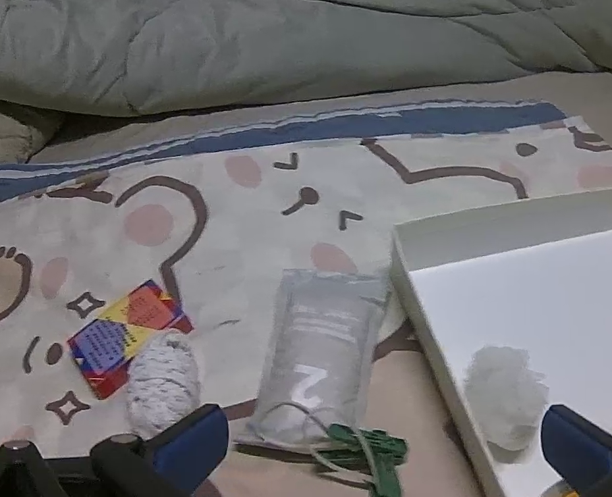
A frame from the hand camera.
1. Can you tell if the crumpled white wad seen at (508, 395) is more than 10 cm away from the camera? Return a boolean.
True
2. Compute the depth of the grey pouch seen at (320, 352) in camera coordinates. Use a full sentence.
The estimated depth of the grey pouch seen at (320, 352) from the camera is 31.7 cm.
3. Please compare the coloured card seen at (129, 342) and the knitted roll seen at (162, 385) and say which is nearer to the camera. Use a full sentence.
In the depth comparison of the coloured card seen at (129, 342) and the knitted roll seen at (162, 385), the closer one is the knitted roll.
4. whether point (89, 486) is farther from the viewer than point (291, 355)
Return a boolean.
False
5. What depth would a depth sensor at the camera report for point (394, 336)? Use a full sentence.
Measured from the camera, point (394, 336) is 35.1 cm away.
